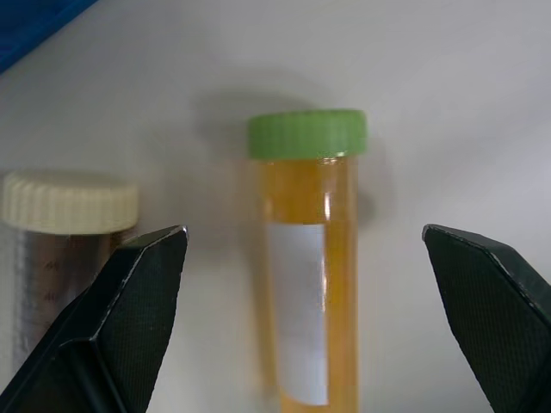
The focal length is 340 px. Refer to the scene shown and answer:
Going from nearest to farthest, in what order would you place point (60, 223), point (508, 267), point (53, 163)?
1. point (508, 267)
2. point (60, 223)
3. point (53, 163)

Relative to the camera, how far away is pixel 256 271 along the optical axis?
12.2 centimetres

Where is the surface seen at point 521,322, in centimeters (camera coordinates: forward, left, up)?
(6.1, -4.4, -2.1)

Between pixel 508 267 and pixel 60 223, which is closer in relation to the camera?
pixel 508 267

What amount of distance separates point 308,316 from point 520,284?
59 mm

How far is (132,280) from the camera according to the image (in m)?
0.067

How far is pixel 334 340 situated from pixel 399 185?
0.056 m

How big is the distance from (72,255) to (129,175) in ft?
0.108

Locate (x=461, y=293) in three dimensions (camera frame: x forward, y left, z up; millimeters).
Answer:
(81, -44, -20)

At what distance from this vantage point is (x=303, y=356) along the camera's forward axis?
0.359 feet

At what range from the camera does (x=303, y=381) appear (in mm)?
111

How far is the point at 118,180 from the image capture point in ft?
0.391

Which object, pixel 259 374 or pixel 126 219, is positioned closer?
pixel 126 219

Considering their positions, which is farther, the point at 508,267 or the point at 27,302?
the point at 27,302

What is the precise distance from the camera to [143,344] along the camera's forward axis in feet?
0.230

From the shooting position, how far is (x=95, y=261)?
10.4 centimetres

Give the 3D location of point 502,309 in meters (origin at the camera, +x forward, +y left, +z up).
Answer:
(0.066, -0.044, -0.020)

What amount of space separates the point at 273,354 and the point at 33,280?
3.27 inches

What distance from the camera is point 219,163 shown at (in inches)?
4.60

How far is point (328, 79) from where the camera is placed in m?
0.112

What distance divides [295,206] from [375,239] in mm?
34

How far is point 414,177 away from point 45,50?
0.131 m

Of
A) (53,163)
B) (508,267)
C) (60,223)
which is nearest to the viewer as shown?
(508,267)
